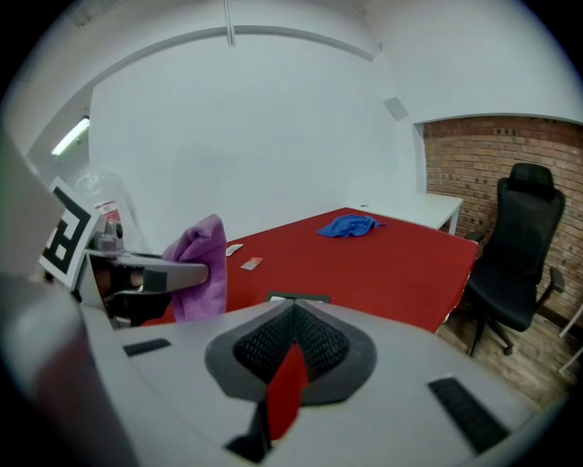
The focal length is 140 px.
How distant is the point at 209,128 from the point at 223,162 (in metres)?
0.207

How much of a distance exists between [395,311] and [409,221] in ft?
1.777

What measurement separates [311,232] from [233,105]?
81.8 centimetres

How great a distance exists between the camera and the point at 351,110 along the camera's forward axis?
78.8cm

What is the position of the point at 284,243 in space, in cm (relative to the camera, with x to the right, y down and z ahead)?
(-3.3, 4.4, 62.8)

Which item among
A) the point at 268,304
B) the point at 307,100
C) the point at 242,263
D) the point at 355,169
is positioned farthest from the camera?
the point at 355,169

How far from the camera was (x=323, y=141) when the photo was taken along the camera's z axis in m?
0.797

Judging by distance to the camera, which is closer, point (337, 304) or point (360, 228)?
point (337, 304)

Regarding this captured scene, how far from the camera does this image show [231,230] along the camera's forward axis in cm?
77.2

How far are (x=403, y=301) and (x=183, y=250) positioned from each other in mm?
395

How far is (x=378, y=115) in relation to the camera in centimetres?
86.8

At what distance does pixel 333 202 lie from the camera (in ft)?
3.086

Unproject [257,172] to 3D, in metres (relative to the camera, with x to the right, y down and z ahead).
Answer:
(-0.192, -0.339, 0.732)

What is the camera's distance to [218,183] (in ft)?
2.228

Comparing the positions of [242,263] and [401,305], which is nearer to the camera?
[401,305]

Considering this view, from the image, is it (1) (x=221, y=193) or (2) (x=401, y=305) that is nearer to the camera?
(2) (x=401, y=305)

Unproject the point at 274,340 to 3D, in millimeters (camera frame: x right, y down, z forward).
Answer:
(-11, 71, 81)

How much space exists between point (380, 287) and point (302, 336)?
0.289 metres

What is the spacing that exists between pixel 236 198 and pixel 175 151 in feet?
1.422

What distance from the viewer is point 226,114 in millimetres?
582

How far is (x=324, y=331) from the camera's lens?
73mm

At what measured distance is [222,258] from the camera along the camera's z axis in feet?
0.550

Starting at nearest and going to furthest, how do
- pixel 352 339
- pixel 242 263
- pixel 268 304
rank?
pixel 352 339 → pixel 268 304 → pixel 242 263
